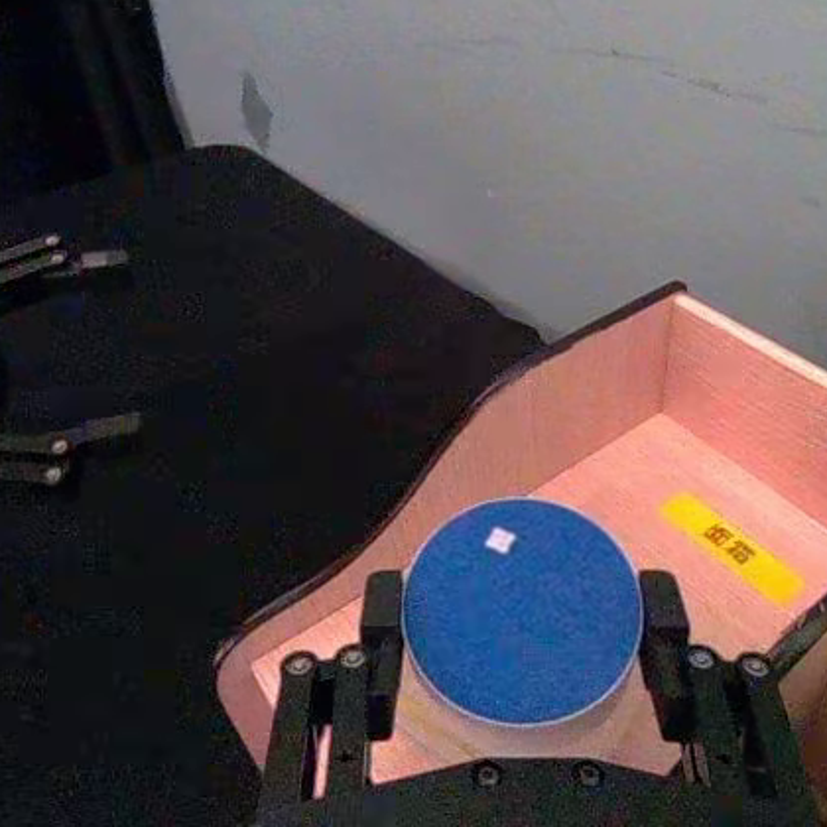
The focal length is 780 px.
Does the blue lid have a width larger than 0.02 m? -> Yes.
